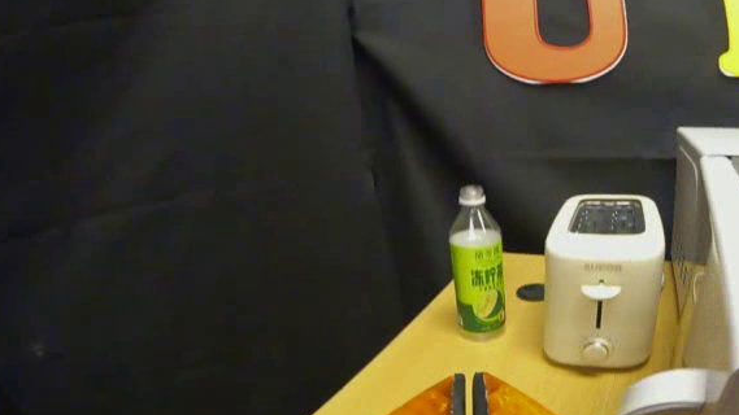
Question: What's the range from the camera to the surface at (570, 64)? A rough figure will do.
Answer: About 60 cm from the camera.

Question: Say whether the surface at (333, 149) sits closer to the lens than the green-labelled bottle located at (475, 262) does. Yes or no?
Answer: no

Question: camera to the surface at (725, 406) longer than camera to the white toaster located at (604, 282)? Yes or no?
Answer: no

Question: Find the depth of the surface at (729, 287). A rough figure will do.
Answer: 10 cm or so.

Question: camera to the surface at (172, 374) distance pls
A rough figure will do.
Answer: The camera is 64 cm from the surface at (172, 374).

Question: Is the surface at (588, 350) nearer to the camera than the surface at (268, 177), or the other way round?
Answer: The surface at (588, 350), I think.

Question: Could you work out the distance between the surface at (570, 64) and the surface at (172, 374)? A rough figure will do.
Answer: It's about 93 cm.

